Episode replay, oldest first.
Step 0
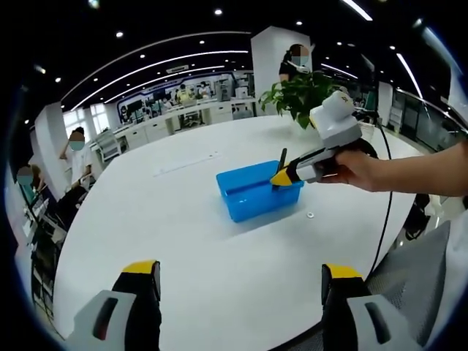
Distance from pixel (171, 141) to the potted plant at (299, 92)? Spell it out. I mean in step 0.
Twenty-nine inches.

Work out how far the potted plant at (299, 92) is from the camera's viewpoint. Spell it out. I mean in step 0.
Twenty inches.

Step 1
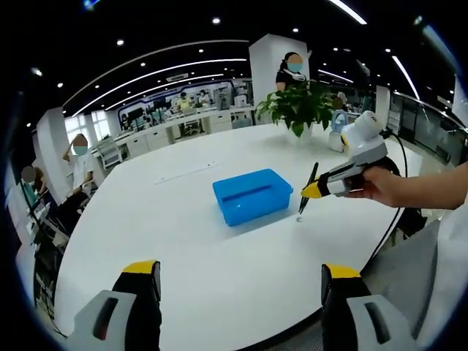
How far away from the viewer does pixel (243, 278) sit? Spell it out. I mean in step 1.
Nine inches.

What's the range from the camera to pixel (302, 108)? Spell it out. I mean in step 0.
Twenty-two inches.

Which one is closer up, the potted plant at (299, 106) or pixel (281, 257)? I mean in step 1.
Pixel (281, 257).

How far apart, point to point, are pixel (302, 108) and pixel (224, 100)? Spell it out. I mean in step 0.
One hundred two inches.

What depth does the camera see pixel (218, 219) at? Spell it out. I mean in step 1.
Fourteen inches.

